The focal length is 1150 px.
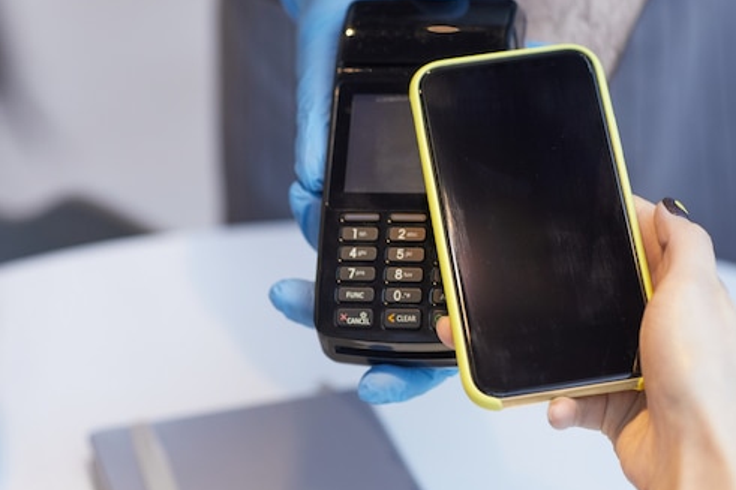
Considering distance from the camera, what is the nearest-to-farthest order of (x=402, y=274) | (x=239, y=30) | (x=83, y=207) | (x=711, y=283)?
(x=711, y=283)
(x=402, y=274)
(x=239, y=30)
(x=83, y=207)

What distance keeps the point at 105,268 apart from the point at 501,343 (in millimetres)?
398

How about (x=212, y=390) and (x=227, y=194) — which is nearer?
(x=212, y=390)

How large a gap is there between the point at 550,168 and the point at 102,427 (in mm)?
316

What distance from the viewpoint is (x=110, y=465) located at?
0.61m

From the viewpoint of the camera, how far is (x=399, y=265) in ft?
1.79

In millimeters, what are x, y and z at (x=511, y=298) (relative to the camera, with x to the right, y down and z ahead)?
(61, 23, 486)

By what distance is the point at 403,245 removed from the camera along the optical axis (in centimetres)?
55

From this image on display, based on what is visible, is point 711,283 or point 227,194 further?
point 227,194

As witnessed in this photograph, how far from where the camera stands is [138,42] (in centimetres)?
183

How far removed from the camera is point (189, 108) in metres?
1.78

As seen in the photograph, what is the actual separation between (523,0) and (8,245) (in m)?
1.01

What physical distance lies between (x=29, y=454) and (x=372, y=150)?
263 millimetres

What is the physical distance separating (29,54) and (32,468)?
127cm

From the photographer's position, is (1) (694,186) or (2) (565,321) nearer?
(2) (565,321)

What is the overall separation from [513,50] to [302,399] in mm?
236

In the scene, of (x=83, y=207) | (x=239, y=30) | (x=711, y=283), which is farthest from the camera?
(x=83, y=207)

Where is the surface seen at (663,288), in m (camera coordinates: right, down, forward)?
(0.12, 0.02, 0.46)

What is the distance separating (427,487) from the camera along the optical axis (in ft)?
2.00

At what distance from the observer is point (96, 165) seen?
1.75 m

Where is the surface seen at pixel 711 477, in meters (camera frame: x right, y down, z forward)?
(0.13, 0.09, 0.42)

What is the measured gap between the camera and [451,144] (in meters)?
0.52

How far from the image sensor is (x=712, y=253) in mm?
480
